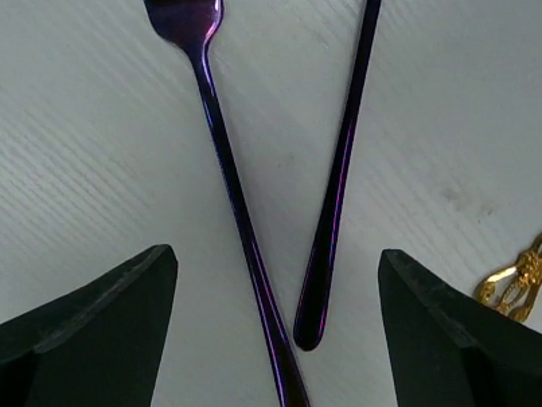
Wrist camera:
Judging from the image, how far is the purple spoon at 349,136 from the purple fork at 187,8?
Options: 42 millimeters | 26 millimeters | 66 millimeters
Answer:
66 millimeters
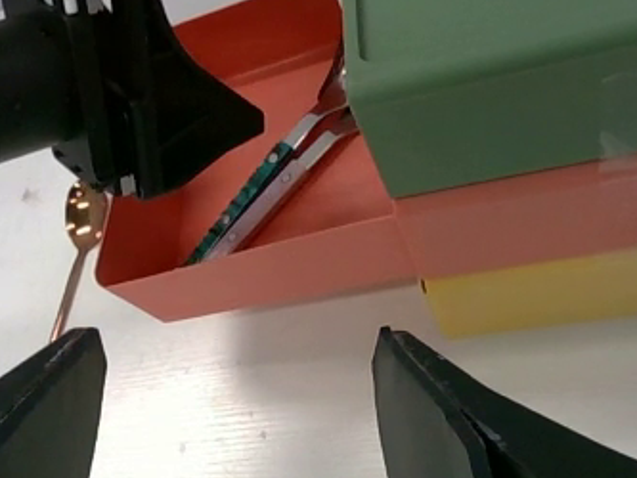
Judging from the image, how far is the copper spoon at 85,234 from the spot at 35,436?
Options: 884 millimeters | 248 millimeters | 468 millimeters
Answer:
468 millimeters
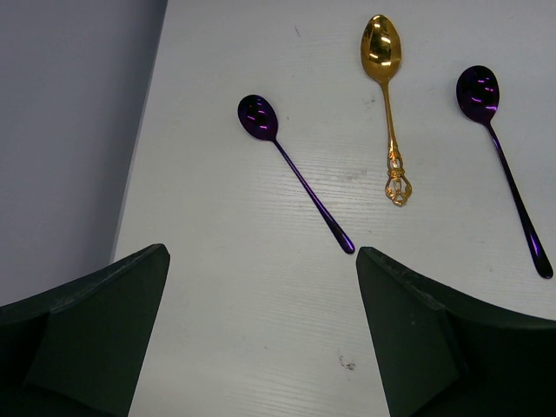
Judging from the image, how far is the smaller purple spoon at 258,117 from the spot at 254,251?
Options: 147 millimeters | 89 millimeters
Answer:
147 millimeters
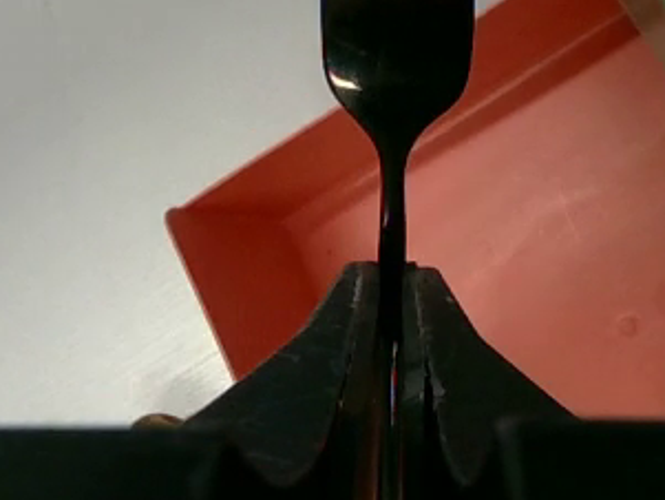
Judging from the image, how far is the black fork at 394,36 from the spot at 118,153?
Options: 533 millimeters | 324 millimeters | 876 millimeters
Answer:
324 millimeters
